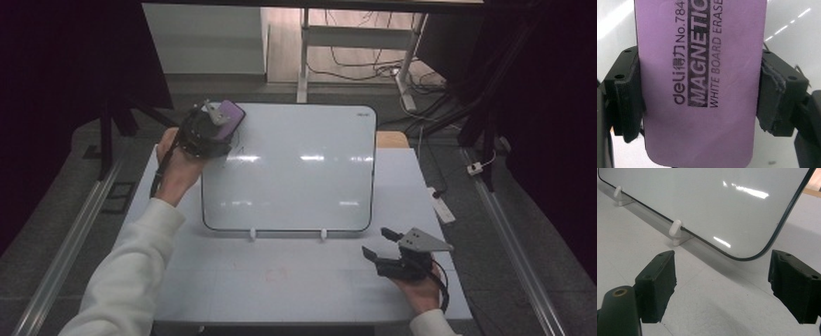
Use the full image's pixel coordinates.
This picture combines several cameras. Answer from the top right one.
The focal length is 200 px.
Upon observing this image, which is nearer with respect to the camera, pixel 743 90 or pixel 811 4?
pixel 743 90

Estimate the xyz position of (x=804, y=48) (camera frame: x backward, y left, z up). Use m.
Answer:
(-0.327, -0.145, 0.055)

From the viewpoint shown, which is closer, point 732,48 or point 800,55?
point 732,48

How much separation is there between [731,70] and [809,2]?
13.25 inches

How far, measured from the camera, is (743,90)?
0.098 metres

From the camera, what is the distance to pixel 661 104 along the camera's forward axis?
0.325 ft

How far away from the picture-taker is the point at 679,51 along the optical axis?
9.1cm

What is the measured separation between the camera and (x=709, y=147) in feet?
0.348

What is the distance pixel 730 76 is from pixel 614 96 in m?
0.052

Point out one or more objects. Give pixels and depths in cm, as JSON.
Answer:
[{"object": "purple magnetic eraser", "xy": [701, 68], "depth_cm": 9.4}]

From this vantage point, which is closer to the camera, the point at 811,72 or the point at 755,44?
the point at 755,44

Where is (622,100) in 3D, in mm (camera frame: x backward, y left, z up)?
(-76, 34, -6)

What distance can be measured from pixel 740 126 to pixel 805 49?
0.885 ft

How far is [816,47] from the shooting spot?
32.3 cm

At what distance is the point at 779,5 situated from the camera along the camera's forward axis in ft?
1.220

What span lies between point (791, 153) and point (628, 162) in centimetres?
24.9

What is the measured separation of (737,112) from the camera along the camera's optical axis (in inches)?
3.98

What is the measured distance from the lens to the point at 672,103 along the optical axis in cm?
9.9
